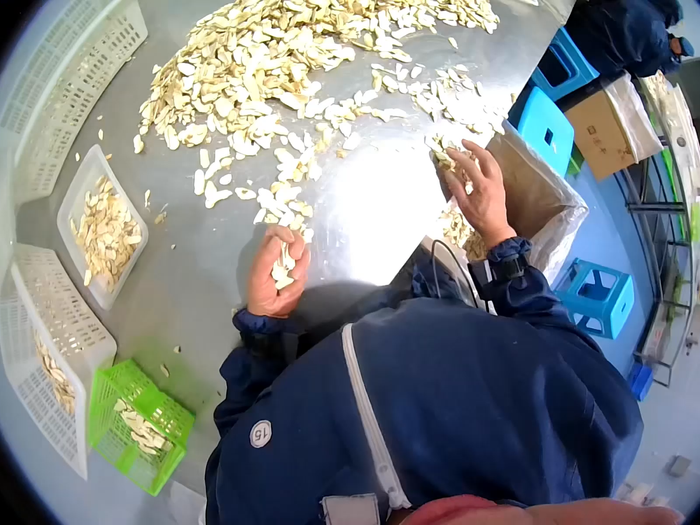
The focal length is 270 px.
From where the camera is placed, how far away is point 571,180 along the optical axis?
1257mm

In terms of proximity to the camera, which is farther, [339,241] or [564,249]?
[564,249]

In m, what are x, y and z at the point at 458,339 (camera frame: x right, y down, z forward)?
(0.091, 0.066, 0.208)

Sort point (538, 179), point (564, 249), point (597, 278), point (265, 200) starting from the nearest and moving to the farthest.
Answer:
point (265, 200) → point (564, 249) → point (538, 179) → point (597, 278)

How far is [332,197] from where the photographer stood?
0.400 m

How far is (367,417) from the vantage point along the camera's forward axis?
0.178 meters

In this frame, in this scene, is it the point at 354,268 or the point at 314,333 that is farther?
the point at 354,268

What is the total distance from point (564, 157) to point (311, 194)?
0.873 metres

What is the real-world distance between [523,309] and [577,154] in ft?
5.209

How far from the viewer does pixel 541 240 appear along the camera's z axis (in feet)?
1.812

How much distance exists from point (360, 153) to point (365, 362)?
30.9 cm

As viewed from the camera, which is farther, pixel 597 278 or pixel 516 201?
pixel 597 278

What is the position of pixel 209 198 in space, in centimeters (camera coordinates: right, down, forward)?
(-22.1, -9.7, 37.3)

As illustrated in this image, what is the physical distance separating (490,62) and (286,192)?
0.499 m

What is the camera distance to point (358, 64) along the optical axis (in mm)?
370

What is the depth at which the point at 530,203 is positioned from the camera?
67.7 centimetres

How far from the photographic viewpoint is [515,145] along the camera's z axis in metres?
0.555

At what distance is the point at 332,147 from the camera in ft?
1.273

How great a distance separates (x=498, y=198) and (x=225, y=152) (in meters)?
0.442

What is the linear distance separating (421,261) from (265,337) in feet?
1.086

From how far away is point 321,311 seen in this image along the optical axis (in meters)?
0.409

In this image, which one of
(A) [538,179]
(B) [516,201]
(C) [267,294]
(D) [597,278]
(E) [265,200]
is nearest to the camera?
(C) [267,294]

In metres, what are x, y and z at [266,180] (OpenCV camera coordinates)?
(-0.129, -0.124, 0.384)
